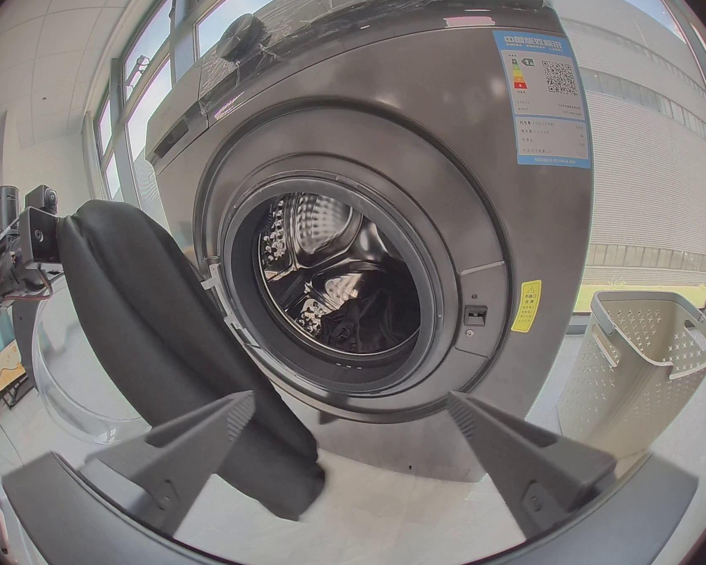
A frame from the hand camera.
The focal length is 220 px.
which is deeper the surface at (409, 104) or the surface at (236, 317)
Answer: the surface at (236, 317)
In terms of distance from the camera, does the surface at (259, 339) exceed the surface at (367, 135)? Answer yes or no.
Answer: yes
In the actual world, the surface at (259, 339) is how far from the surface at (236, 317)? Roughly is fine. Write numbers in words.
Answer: six centimetres
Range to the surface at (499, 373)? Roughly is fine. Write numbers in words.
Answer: twenty-one centimetres
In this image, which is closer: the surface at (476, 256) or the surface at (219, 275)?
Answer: the surface at (476, 256)
